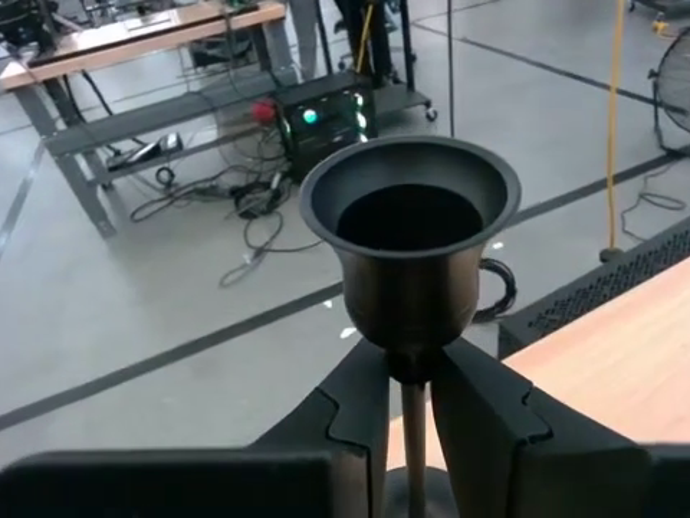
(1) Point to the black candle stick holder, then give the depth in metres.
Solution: (410,216), 0.09 m
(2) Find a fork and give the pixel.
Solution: I don't see a fork.
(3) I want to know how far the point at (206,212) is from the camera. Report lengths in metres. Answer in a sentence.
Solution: The distance from the camera to the point at (206,212) comes out to 2.45 m.
